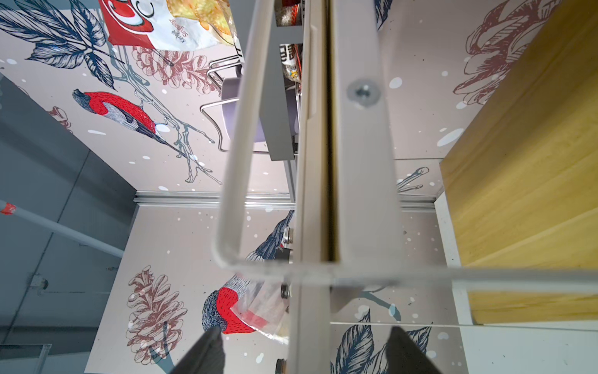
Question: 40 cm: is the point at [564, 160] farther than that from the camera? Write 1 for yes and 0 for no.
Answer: 0

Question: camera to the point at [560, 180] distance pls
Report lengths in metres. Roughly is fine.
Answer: That's 0.19 m.

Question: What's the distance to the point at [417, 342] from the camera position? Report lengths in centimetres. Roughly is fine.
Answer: Approximately 66 cm.

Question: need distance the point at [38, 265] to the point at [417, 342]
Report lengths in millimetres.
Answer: About 2858 mm apart.

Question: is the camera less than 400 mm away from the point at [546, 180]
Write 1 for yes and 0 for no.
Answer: 1

